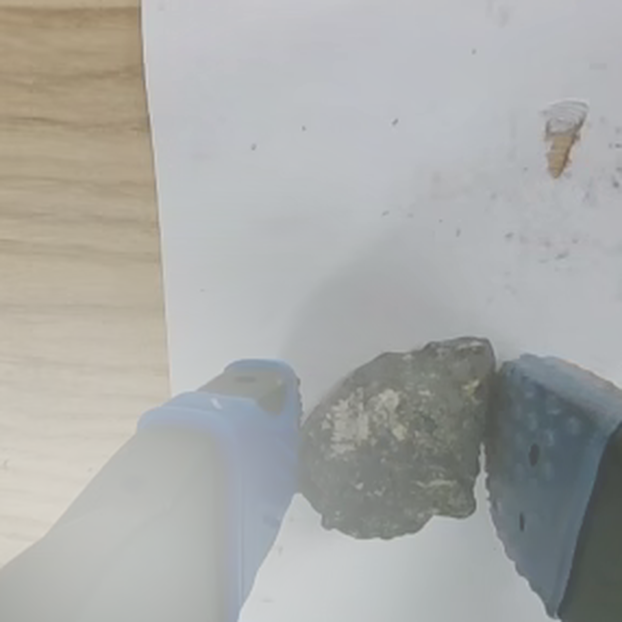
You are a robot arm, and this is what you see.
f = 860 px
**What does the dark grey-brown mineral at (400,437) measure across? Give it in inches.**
1.1

